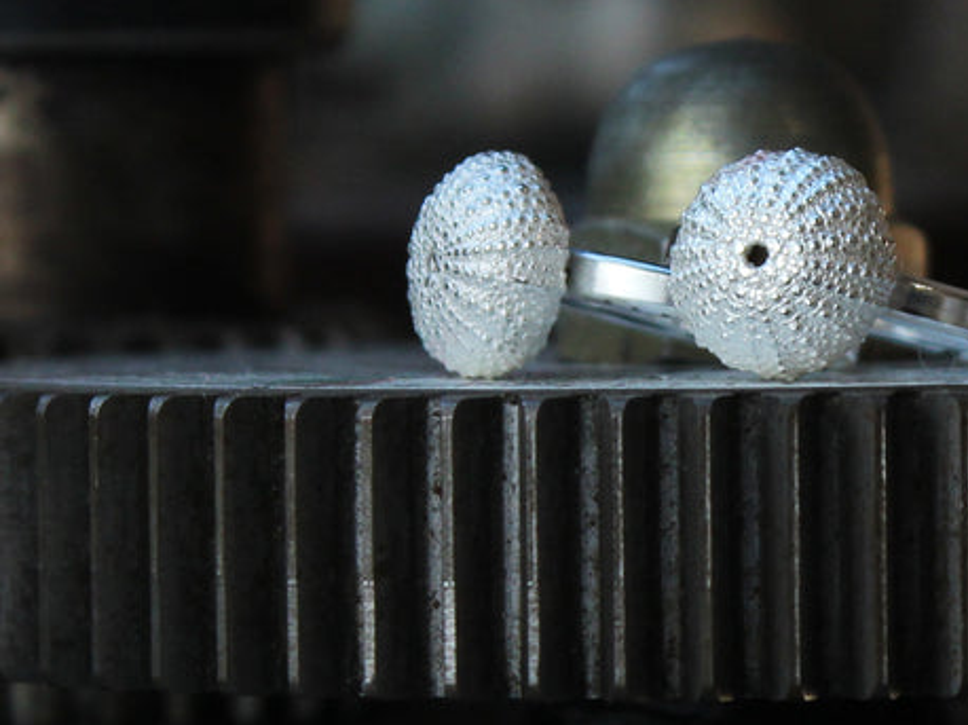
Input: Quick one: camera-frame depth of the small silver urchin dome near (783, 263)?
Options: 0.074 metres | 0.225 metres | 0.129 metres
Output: 0.225 metres
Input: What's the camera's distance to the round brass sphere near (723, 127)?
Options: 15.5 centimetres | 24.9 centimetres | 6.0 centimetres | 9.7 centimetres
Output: 24.9 centimetres
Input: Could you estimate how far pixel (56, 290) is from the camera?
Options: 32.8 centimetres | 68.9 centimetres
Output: 32.8 centimetres
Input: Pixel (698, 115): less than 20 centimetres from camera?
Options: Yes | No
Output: No
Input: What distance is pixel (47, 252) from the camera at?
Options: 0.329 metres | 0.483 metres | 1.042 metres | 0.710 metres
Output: 0.329 metres
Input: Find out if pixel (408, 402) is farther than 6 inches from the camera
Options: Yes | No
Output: Yes
